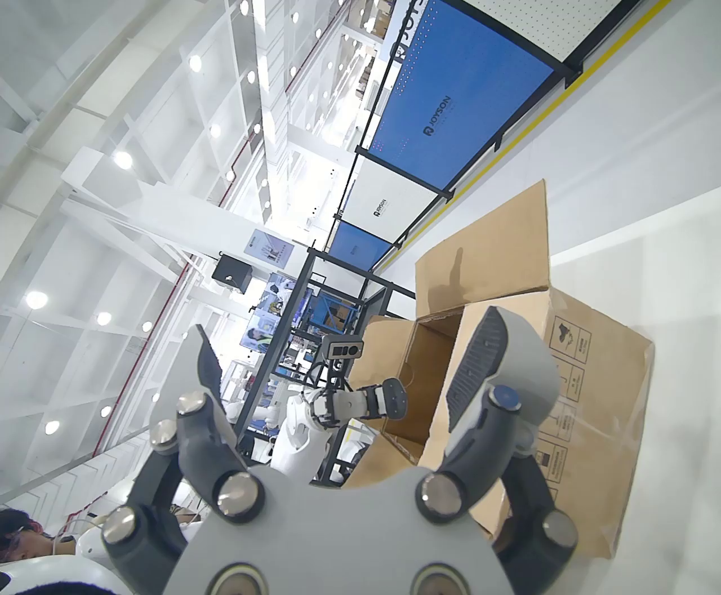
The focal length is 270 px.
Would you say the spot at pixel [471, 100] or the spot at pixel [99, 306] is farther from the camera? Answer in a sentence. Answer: The spot at pixel [99, 306] lies farther out.
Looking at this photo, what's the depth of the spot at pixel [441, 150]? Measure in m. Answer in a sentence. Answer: The spot at pixel [441, 150] sits about 2.4 m away.
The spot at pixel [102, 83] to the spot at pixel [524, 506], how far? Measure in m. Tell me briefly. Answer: About 5.2 m.
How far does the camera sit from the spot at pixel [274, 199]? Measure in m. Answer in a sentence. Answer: That's 5.7 m.
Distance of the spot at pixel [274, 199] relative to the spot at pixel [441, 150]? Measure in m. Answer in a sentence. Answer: It comes to 4.1 m.
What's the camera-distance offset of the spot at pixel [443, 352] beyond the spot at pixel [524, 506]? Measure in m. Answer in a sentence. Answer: The spot at pixel [443, 352] is 0.5 m farther back.
